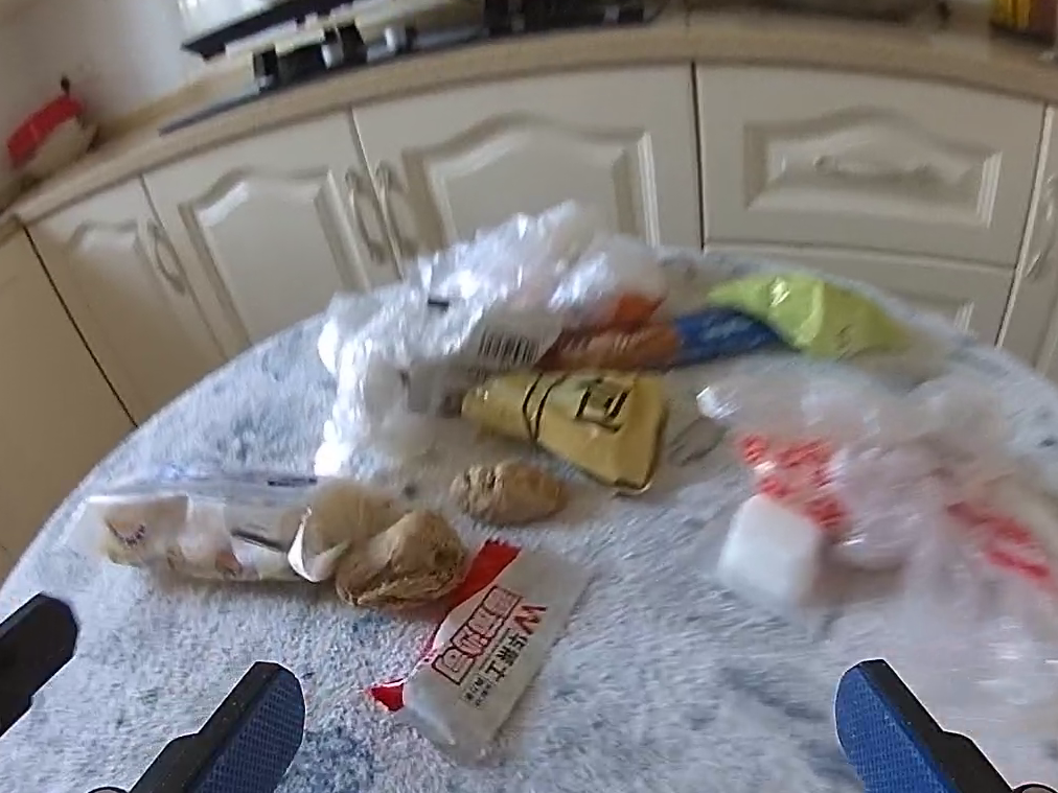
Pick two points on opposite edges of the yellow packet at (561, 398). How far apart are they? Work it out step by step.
Actual size ≈ 6.3 cm
Edge pixels: (508, 374), (661, 444)
Size in pixels = √((661 − 508)² + (444 − 374)²) = 168 px
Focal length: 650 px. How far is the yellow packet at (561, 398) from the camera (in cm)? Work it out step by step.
Depth = focal length × actual size ÷ size in pixels = 650 × 6.3 ÷ 168 = 24.4 cm
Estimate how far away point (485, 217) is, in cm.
72.4
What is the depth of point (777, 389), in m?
0.172
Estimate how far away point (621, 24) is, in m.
0.580
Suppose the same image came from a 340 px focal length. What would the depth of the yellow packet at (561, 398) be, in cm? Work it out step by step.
Depth = focal length × actual size ÷ size in pixels = 340 × 6.3 ÷ 168 = 12.8 cm
